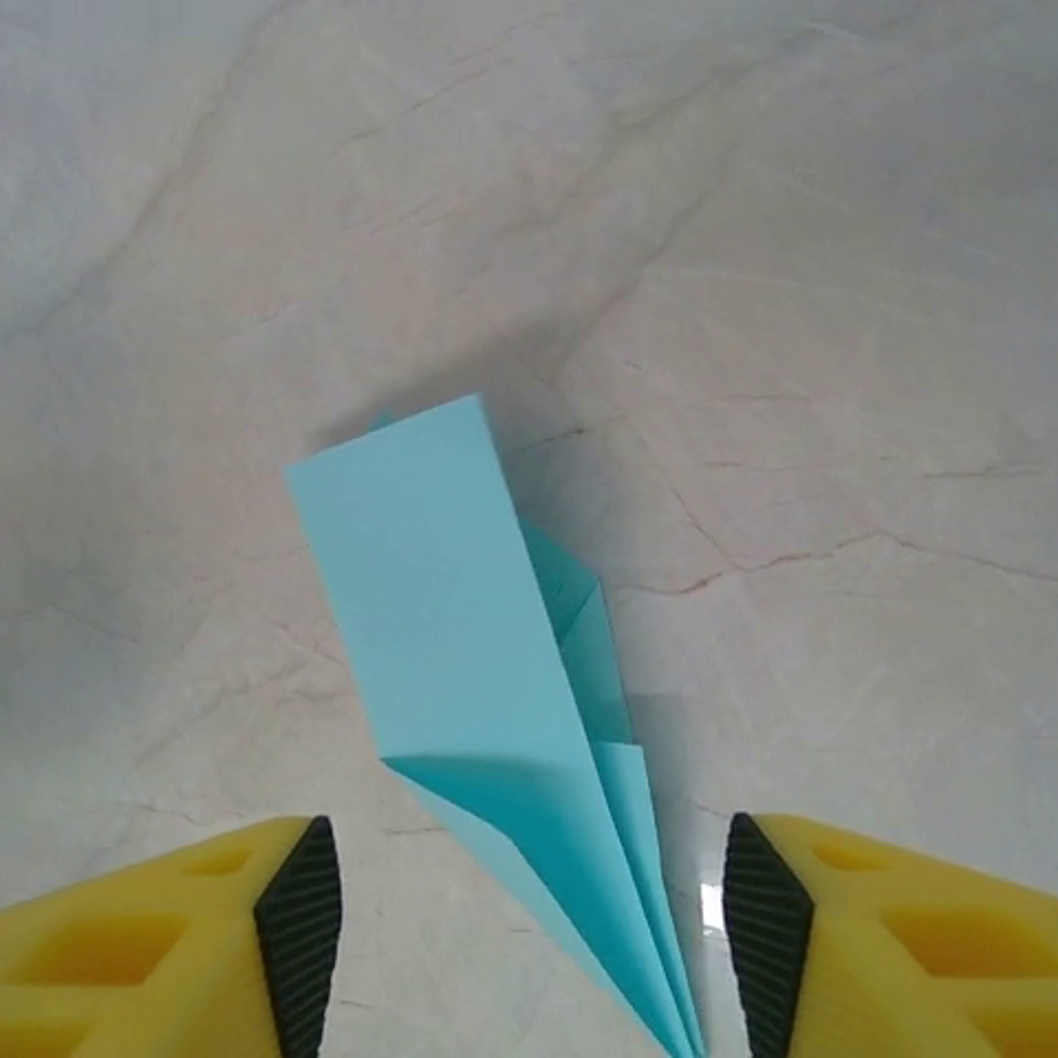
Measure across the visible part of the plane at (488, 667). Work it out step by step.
Real size ≈ 15.2 cm
Edge pixels: (404, 419), (590, 966)
Size in pixels = √((590 - 404)² + (966 - 419)²) = 578 px
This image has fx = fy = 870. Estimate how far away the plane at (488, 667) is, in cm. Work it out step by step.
Depth = focal length · real size / size in pixels = 870 · 15.2 / 578 = 22.9 cm
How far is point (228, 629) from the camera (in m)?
0.317
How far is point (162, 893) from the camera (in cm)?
7.2
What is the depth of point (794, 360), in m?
0.212
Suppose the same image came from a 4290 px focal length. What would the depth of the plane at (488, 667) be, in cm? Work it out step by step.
Depth = focal length · real size / size in pixels = 4290 · 15.2 / 578 = 112.8 cm
